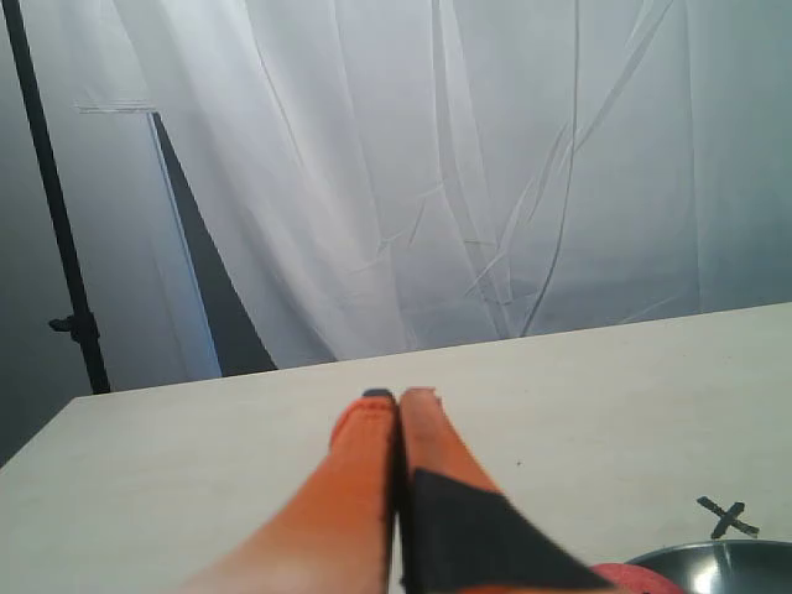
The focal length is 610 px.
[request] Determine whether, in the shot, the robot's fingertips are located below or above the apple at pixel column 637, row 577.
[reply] The robot's fingertips appear above the apple at pixel column 637, row 577 in the shot.
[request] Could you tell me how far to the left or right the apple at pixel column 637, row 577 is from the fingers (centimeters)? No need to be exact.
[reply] 13cm to the right, approximately.
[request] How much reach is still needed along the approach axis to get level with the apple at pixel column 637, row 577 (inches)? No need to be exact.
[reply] 6in forward.
